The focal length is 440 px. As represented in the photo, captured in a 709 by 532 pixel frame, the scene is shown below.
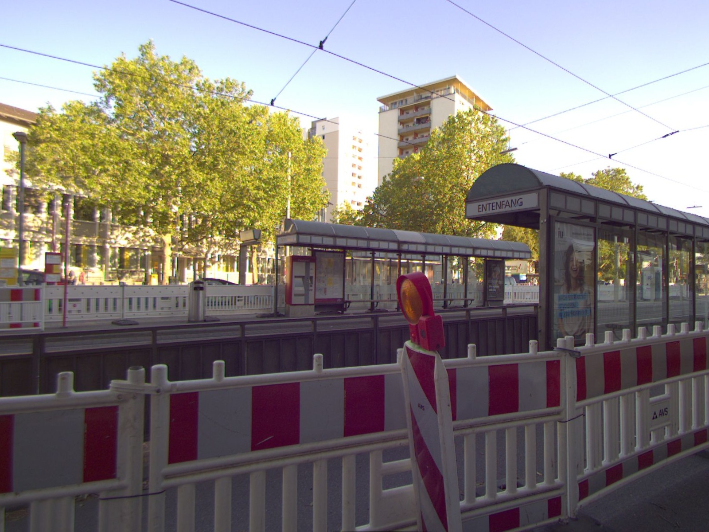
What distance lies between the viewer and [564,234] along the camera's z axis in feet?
21.4

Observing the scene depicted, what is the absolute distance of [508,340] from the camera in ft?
19.1

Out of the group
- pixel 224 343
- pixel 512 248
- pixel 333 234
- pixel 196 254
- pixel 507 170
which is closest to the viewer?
pixel 507 170

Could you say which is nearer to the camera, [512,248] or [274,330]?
[274,330]

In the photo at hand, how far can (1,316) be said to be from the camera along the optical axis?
11.3 metres

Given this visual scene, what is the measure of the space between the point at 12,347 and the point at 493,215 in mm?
10128

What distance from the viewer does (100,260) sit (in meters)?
36.2

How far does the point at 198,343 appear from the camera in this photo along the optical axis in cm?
941

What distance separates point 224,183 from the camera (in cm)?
3549

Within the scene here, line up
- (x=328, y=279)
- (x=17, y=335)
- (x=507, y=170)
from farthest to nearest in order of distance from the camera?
1. (x=328, y=279)
2. (x=507, y=170)
3. (x=17, y=335)

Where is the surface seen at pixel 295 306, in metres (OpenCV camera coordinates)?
(-1.92, 1.29, 14.57)

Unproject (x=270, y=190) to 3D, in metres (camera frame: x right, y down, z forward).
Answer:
(-6.26, -5.43, 33.19)

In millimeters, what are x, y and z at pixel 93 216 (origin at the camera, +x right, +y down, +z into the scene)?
(-21650, -3967, 37927)

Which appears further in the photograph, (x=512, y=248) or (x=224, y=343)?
(x=512, y=248)

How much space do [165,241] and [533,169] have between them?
109ft

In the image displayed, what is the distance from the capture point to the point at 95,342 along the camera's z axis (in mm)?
9521

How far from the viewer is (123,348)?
8.80 m

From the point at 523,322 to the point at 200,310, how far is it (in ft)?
34.8

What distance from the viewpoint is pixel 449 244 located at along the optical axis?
672 inches

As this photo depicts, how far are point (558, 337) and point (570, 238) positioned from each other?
1.48 m

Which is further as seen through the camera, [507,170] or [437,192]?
[437,192]

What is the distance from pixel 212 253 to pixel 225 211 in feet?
55.0

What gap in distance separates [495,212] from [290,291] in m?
8.32
